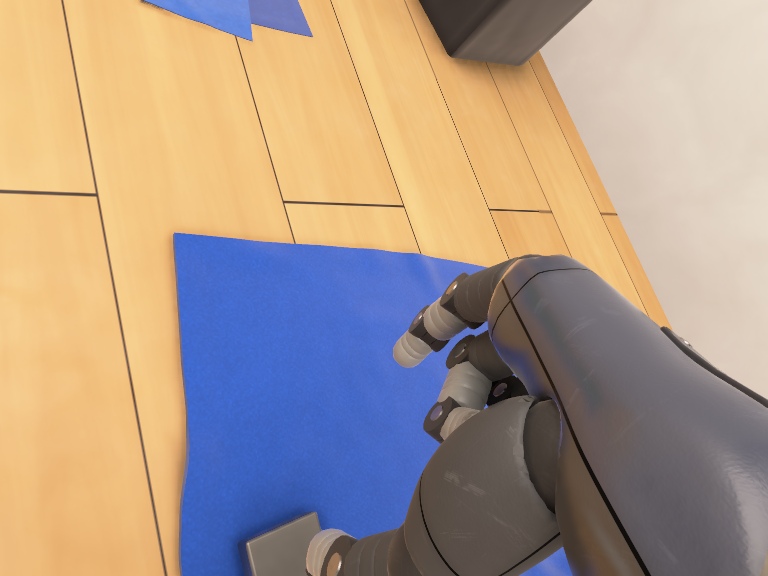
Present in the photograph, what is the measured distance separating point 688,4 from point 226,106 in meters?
1.425

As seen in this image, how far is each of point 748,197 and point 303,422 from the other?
4.457 feet

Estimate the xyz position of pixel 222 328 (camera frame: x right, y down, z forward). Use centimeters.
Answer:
(-10.4, 2.6, 31.8)

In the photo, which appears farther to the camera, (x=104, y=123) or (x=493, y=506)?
(x=104, y=123)

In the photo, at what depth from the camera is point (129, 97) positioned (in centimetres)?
34.9

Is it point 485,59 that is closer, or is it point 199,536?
point 199,536

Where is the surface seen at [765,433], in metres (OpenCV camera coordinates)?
(0.054, 0.021, 0.070)

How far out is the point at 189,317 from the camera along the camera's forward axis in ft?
1.008

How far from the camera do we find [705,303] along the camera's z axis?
1.321 meters

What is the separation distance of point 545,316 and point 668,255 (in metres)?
1.485

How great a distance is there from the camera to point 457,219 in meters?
0.517

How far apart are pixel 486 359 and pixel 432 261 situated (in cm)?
29.2

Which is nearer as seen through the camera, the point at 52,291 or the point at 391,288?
the point at 52,291

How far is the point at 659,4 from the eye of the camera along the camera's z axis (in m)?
1.350

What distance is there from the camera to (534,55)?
0.817 meters

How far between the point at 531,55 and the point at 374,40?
304 mm

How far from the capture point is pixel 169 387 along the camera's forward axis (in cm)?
29.0

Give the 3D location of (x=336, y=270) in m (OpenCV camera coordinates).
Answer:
(-0.038, -0.014, 0.391)

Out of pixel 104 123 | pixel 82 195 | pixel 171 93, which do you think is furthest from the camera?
pixel 171 93

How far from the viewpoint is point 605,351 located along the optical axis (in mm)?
93

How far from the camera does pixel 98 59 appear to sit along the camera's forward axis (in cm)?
34.7

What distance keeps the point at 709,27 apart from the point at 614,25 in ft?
0.854

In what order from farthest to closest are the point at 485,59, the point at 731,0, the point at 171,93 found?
the point at 731,0 → the point at 485,59 → the point at 171,93
